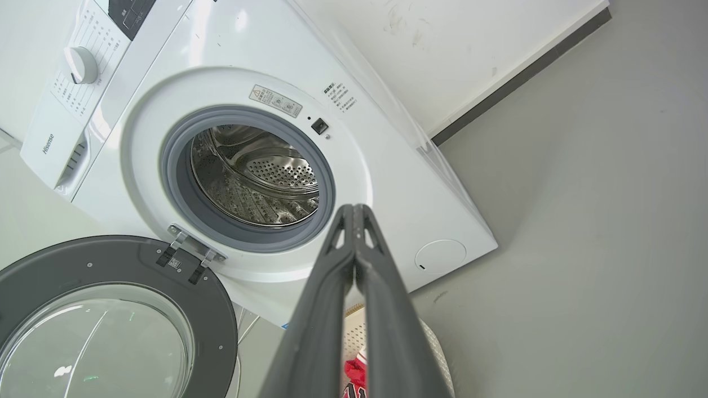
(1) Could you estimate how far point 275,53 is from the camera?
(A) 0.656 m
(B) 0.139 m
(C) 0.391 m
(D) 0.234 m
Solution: (C)
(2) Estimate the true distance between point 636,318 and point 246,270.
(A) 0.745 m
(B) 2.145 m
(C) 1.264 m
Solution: (A)
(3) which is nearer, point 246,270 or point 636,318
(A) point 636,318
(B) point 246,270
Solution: (A)
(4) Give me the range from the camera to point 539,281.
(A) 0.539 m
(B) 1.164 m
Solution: (A)
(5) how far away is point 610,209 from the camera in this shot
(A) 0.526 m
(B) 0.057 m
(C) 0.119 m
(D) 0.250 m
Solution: (A)
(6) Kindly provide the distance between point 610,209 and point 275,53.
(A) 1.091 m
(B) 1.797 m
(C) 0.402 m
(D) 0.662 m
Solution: (D)
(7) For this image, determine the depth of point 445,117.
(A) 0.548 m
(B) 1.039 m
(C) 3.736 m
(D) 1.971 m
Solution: (B)
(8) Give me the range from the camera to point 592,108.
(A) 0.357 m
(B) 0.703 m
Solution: (B)
